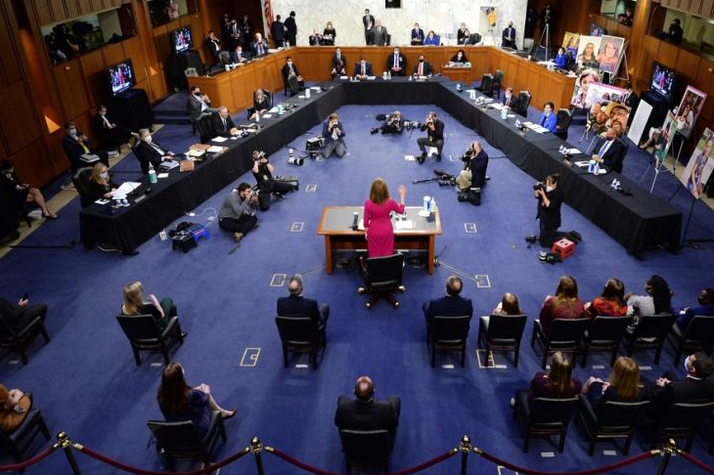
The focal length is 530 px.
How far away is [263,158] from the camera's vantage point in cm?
1063

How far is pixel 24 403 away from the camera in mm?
5881

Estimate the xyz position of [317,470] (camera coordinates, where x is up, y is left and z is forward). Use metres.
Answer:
(-2.00, 0.33, 4.69)

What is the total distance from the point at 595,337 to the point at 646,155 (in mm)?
8279

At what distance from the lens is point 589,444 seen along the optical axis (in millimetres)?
5485

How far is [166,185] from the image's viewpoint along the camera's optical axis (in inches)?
389

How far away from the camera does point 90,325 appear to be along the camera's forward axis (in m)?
7.74

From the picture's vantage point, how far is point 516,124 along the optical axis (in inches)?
478

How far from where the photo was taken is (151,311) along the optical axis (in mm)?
6624

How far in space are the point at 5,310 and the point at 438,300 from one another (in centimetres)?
523

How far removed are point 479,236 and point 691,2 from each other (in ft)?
27.9

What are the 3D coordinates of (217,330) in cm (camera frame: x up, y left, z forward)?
(-127, 189, 748)

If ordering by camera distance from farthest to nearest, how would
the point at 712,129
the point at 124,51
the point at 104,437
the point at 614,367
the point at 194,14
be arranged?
the point at 194,14 → the point at 124,51 → the point at 712,129 → the point at 104,437 → the point at 614,367

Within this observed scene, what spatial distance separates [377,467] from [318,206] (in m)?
6.09

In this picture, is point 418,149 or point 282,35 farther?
point 282,35

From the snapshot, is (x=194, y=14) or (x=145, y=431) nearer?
(x=145, y=431)

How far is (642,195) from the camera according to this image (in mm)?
8894

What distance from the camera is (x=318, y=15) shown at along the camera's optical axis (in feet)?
69.0

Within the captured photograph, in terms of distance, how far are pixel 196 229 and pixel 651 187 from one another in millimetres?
8914

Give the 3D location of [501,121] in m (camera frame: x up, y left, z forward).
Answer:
(2.80, -3.49, 12.46)

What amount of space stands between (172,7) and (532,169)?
12.7 metres

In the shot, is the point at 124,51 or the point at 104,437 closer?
the point at 104,437

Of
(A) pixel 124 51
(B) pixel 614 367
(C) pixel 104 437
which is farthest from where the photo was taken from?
(A) pixel 124 51
